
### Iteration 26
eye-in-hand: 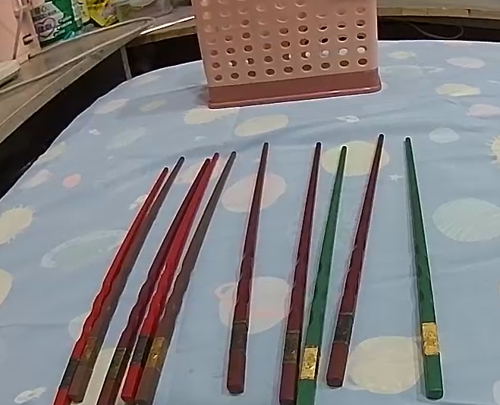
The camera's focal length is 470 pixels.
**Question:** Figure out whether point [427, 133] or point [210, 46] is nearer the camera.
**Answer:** point [427, 133]


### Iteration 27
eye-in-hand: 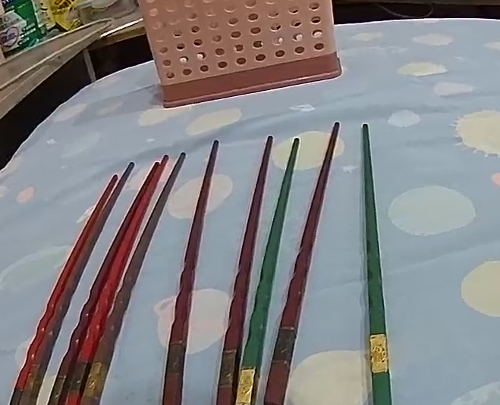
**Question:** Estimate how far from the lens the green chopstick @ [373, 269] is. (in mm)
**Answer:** 222

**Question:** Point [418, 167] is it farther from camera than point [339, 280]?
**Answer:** yes

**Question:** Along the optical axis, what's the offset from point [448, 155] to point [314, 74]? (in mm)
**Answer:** 162


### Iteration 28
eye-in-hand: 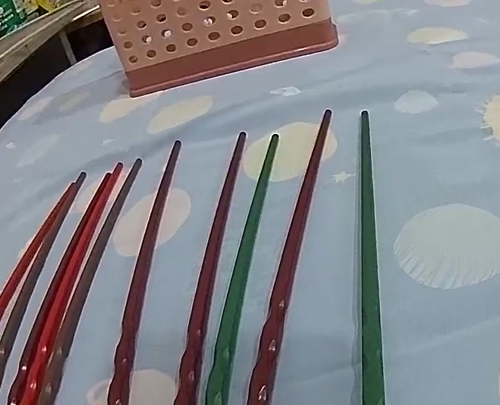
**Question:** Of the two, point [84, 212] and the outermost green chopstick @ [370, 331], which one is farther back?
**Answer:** point [84, 212]

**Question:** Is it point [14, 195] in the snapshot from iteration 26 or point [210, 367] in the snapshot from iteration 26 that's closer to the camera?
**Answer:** point [210, 367] in the snapshot from iteration 26

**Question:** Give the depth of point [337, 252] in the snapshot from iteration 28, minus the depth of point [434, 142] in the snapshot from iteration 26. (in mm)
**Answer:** -167

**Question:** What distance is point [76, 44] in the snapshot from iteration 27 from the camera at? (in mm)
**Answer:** 633

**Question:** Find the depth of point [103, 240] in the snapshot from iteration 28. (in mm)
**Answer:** 249

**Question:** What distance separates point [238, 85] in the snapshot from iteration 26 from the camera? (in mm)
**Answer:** 495

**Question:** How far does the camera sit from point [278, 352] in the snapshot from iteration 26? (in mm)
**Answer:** 218

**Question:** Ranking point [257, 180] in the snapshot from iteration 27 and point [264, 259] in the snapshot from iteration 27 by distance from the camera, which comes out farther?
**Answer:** point [257, 180] in the snapshot from iteration 27

